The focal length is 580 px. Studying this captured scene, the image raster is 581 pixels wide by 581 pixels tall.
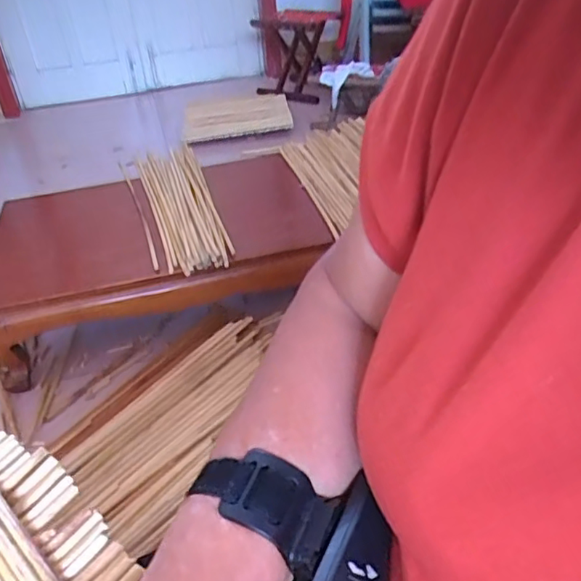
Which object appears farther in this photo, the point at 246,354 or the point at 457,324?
the point at 246,354

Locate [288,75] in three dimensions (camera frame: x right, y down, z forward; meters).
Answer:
(-0.008, -0.912, 2.455)

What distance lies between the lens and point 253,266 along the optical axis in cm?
104.9

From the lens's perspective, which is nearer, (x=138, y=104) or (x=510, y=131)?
(x=510, y=131)

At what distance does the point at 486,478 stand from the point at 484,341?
47 mm

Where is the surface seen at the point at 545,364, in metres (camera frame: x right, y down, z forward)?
(0.081, 0.024, 0.184)

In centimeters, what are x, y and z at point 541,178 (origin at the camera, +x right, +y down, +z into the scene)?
(8.0, -3.6, 18.3)

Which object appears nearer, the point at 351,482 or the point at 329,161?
the point at 351,482

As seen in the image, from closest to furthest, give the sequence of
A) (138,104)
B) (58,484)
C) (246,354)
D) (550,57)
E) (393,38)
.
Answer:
(550,57) < (58,484) < (246,354) < (393,38) < (138,104)

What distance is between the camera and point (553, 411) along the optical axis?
0.182 m

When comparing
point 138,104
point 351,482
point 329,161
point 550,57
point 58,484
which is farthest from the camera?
point 138,104

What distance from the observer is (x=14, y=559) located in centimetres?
32.4

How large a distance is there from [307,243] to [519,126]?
886mm

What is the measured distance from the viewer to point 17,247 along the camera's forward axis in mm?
1136

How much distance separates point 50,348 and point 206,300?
1.141ft

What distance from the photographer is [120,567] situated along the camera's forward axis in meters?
0.316

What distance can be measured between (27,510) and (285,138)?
1.831m

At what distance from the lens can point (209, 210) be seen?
1.195 m

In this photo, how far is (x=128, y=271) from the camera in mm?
1090

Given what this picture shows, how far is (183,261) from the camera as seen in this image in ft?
3.326

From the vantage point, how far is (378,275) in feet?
0.955

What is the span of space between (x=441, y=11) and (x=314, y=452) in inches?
8.13

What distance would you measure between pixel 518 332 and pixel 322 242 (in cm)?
90.7
